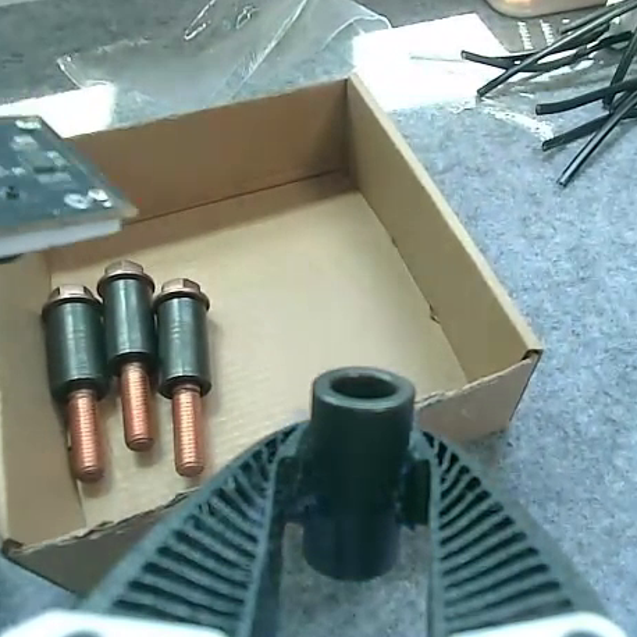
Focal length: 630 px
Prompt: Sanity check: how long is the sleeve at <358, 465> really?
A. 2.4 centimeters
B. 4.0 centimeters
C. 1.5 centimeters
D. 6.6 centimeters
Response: B.

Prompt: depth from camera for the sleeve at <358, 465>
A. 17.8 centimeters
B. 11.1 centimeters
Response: B.

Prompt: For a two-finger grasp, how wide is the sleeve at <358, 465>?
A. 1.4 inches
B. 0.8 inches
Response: B.

